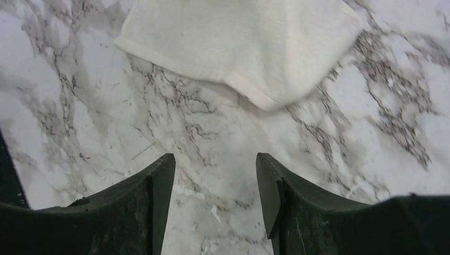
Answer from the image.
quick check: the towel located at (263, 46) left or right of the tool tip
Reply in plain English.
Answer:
Right, judging by the image.
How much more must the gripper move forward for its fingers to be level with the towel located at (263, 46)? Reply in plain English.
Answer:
Around 14.1 centimetres to go.
